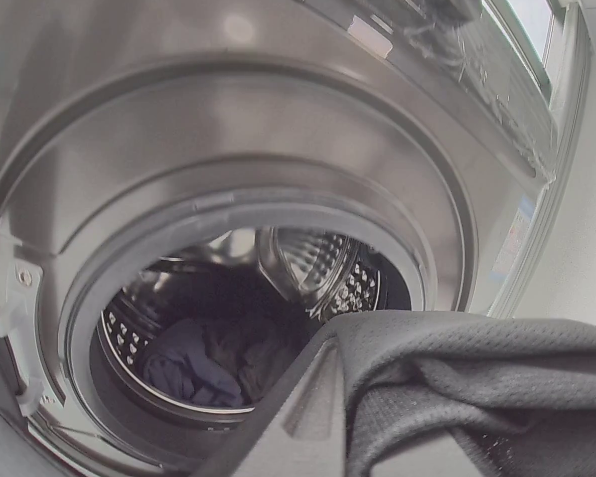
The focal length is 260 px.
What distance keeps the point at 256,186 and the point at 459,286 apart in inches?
9.83

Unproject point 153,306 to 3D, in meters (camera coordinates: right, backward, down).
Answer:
(-0.256, -0.445, 0.123)

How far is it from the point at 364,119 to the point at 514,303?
2.190 meters

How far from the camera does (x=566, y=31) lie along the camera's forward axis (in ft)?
2.765

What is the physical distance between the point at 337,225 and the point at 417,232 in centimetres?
8.4

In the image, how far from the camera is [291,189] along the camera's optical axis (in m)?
0.158

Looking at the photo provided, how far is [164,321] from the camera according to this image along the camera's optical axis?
444mm

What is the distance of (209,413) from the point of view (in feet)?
1.006

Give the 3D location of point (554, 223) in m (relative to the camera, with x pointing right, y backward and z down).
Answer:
(1.850, -1.354, -0.043)

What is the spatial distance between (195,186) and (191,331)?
1.090 feet

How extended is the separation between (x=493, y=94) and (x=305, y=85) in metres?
0.168

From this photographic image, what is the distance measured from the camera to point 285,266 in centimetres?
50.6

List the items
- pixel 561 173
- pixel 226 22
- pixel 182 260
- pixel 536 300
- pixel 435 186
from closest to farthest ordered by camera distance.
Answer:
pixel 226 22 < pixel 435 186 < pixel 182 260 < pixel 561 173 < pixel 536 300

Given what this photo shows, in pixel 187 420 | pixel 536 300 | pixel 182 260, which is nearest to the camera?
pixel 187 420

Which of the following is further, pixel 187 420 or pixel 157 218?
pixel 187 420

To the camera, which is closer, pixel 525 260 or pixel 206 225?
pixel 206 225

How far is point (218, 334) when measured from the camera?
410 mm

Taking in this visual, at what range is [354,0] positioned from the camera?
10.9cm

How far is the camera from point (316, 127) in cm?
14.7

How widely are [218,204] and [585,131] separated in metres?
2.449

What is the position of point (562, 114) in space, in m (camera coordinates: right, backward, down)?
(1.645, -1.002, -0.747)

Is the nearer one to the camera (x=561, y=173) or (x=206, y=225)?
(x=206, y=225)

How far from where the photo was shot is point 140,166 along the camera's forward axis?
0.417 ft
